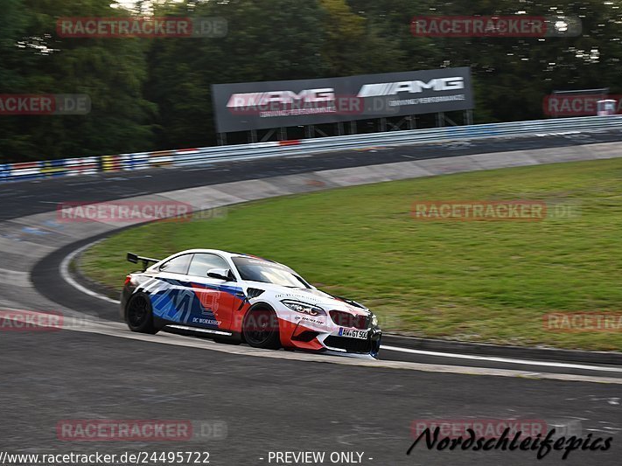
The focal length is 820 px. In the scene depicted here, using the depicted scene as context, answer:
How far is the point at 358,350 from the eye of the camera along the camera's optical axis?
10497 mm

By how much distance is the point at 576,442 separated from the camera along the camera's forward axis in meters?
5.98

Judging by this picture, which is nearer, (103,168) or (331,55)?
(103,168)

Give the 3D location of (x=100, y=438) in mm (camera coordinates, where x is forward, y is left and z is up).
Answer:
(6009, 1545, -1506)

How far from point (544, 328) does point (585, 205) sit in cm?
1227

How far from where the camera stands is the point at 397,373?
828 centimetres

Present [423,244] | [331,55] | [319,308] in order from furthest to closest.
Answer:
[331,55], [423,244], [319,308]

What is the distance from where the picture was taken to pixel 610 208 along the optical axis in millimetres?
22436

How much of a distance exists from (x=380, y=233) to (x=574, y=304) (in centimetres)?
861

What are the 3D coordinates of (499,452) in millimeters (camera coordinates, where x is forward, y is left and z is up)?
(5840, -1343, -1568)

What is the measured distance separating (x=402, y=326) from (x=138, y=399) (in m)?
6.29

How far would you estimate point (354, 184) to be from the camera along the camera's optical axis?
1305 inches

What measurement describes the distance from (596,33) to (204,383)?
60.3 meters

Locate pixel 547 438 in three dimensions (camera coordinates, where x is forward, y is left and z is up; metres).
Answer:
(6.07, -1.75, -1.53)

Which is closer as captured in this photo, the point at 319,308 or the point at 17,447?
the point at 17,447

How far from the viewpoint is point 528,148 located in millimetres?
39345

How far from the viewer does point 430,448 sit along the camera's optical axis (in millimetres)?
5890

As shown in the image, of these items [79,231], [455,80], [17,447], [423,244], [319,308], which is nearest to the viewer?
[17,447]

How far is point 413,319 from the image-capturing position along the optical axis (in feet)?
42.5

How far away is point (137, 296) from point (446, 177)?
22.8 meters

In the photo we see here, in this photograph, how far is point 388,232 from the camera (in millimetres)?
21410

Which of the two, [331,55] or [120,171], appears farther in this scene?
[331,55]

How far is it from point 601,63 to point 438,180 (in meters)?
34.8
